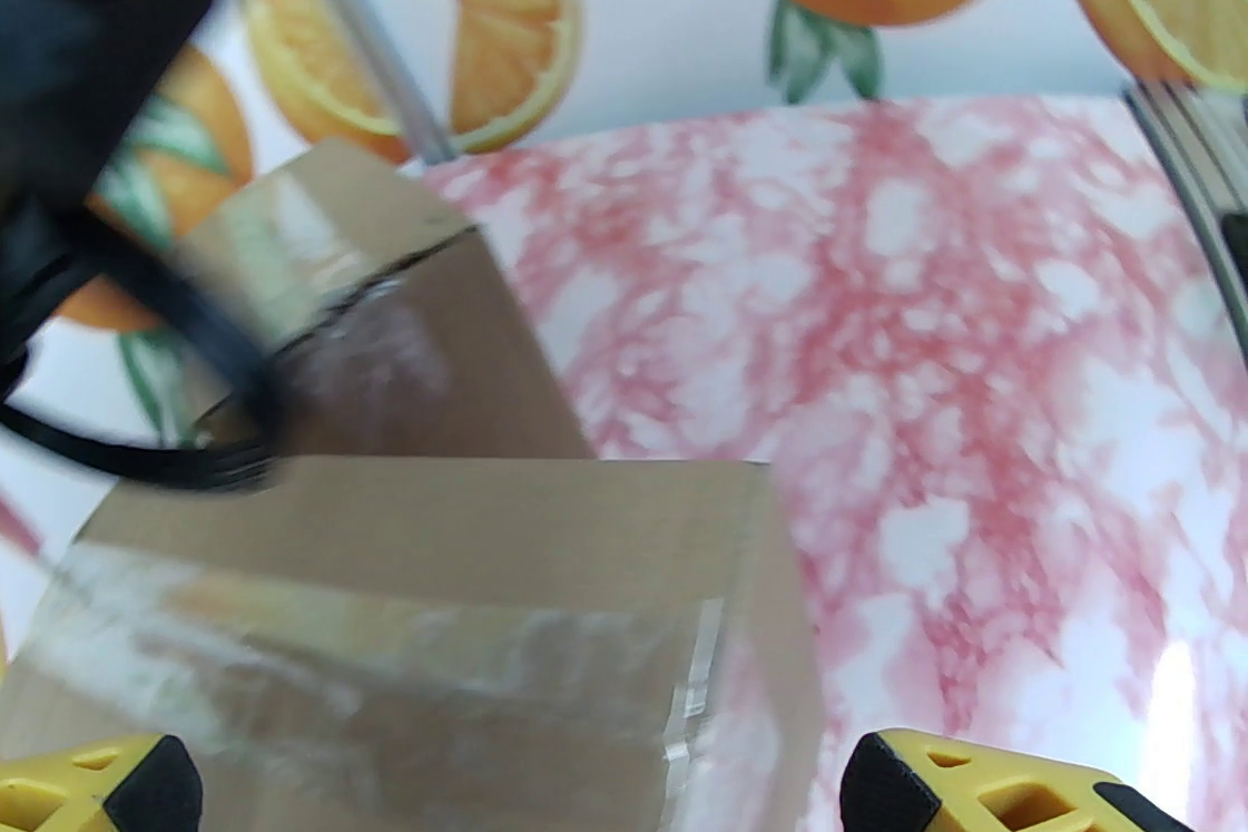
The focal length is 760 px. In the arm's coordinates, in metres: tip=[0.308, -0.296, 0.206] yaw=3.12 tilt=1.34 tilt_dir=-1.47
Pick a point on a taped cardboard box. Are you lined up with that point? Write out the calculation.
Taped cardboard box: at (498, 720)
Spot straight below the gripper: (573, 827)
Offset right in the picture ~ -0.011 m
Offset up in the picture ~ 0.023 m
Picture right, in the arm's axes = (cos(yaw), sin(yaw)) = (cos(3.12), sin(3.12)) = (-1.000, 0.022)
Picture up, in the arm's axes = (-sin(yaw), cos(yaw)) = (-0.022, -1.000)
Move = offset right * picture right + offset up * picture up = -0.011 * (-1.000, 0.022) + 0.023 * (-0.022, -1.000) = (0.010, -0.023) m
Target = tip + move = (0.308, -0.296) + (0.010, -0.023) = (0.318, -0.319) m
Distance to move = sqrt(0.010**2 + (-0.023)**2) = 0.025 m
Lined up (within 0.02 m)? 0.025 >= 0.02, so no
